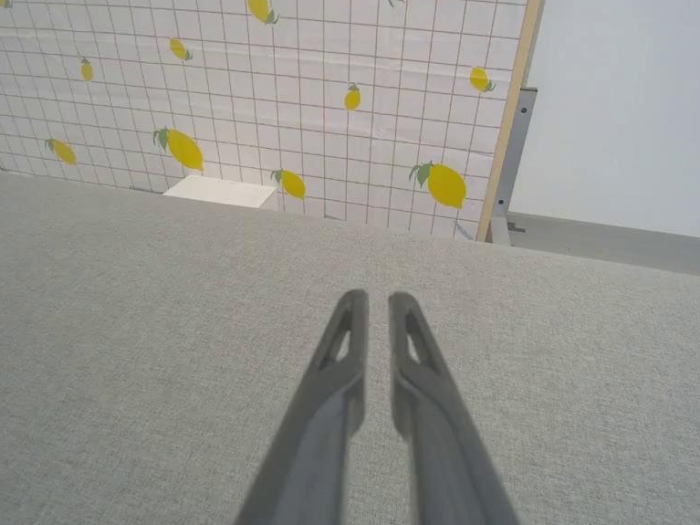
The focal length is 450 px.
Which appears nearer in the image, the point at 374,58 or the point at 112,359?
the point at 112,359

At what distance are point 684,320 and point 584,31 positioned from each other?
2.268 ft

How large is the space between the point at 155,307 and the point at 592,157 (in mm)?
935

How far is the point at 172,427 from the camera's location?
0.830 feet

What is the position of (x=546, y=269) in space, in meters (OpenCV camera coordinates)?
(0.176, 0.007, 0.400)

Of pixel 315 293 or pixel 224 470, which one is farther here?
pixel 315 293

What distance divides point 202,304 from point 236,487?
5.78 inches

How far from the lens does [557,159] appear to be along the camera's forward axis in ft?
3.169

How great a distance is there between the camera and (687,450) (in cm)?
24.8

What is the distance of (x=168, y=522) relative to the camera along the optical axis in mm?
214

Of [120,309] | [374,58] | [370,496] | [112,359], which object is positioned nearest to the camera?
[370,496]

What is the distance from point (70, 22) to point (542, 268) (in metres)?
1.039

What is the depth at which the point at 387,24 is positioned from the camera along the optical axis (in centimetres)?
78.1

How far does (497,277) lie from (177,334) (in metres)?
0.259

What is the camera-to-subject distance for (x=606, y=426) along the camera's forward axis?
26.0cm

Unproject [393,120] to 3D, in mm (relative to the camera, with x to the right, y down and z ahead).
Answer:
(85, -273, 869)

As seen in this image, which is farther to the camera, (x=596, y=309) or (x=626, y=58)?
(x=626, y=58)

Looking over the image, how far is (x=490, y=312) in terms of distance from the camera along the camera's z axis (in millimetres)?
342

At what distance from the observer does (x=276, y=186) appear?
1.017 metres

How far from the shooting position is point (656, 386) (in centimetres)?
28.7

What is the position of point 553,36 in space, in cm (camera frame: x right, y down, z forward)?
(38.6, -43.0, 83.9)

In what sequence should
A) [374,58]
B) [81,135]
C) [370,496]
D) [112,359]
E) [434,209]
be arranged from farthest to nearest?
1. [81,135]
2. [434,209]
3. [374,58]
4. [112,359]
5. [370,496]

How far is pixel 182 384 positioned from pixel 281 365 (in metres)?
0.060
